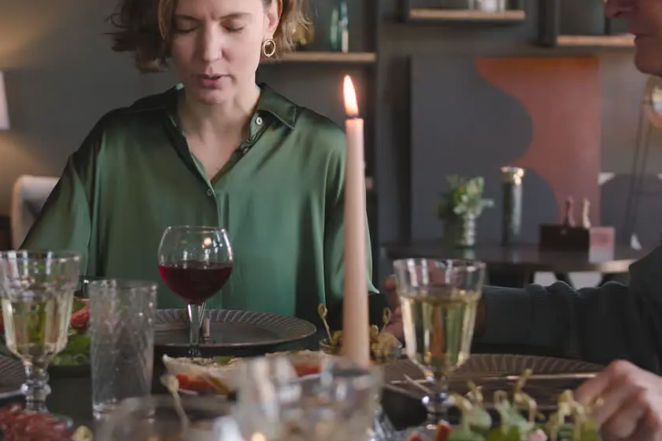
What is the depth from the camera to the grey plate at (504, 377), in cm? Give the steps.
Edges: (383, 366), (594, 376)
True size across the view ≈ 24.7 cm
Size in the image = √((594 - 383)² + (376 - 366)²) = 211 px
Focal length ≈ 1130 px
Distance from the camera = focal length · true size / size in the image = 1130 · 24.7 / 211 = 132.3 cm
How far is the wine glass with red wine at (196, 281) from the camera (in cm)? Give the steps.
Edges: (195, 226), (195, 356)
True size across the view ≈ 17.5 cm
Size in the image = 356 - 226 = 130 px
Distance from the camera = focal length · true size / size in the image = 1130 · 17.5 / 130 = 152.1 cm
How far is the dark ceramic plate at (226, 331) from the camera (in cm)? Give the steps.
Edges: (154, 331), (316, 331)
True size across the view ≈ 23.4 cm
Size in the image = 316 - 154 = 162 px
Distance from the camera = focal length · true size / size in the image = 1130 · 23.4 / 162 = 163.2 cm
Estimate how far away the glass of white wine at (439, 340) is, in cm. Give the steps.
Edges: (432, 257), (432, 423)
True size across the view ≈ 16.5 cm
Size in the image = 423 - 257 = 166 px
Distance from the camera = focal length · true size / size in the image = 1130 · 16.5 / 166 = 112.3 cm
